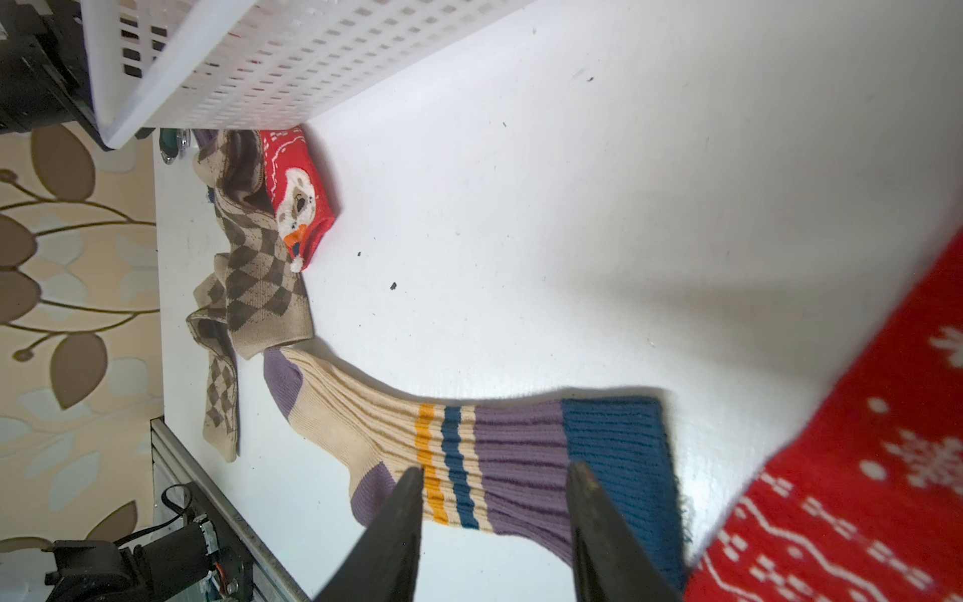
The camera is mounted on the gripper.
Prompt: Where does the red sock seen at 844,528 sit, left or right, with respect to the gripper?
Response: Right.

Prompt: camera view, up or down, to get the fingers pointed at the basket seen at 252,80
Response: Up.

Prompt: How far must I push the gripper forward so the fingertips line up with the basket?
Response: Roughly 0.140 metres.

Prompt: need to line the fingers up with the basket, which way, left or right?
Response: Left.

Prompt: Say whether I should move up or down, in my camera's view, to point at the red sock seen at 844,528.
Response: Down.

